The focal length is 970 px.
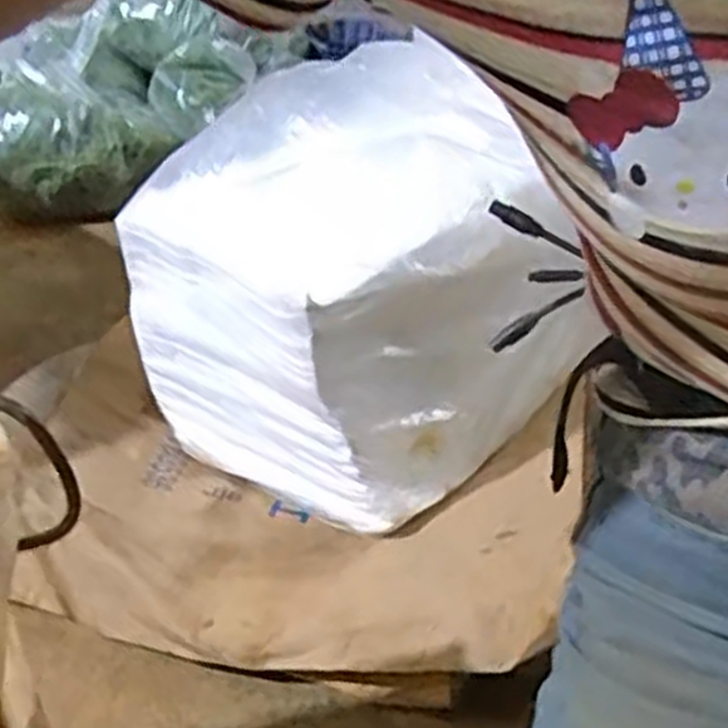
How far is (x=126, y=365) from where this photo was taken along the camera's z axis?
1082mm

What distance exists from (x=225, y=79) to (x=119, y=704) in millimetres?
1097

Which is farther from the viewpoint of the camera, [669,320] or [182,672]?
[182,672]

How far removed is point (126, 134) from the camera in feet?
4.993

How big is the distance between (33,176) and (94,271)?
0.742 ft

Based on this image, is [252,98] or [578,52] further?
[252,98]

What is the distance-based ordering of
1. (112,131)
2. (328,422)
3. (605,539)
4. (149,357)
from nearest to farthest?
1. (605,539)
2. (328,422)
3. (149,357)
4. (112,131)

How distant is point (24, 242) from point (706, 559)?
131.6cm

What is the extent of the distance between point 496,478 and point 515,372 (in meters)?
0.114

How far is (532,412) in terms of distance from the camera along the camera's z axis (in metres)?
1.065

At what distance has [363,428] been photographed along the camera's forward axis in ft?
2.855

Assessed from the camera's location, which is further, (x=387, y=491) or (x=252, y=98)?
(x=252, y=98)

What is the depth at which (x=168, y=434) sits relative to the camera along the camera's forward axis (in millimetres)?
1022

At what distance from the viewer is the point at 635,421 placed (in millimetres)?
428

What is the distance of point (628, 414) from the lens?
1.433 feet

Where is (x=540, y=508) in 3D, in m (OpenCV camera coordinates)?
(0.162, 0.133, 0.882)

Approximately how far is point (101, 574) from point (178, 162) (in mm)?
416

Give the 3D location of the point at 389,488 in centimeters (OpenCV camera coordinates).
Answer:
(2.4, 11.6, 89.8)

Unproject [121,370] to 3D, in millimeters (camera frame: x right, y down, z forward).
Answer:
(-269, 8, 1078)

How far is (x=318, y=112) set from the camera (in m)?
0.981

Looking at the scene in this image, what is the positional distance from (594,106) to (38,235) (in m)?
1.428

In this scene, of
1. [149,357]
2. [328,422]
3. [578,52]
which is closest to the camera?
[578,52]

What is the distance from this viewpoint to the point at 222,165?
98.0cm
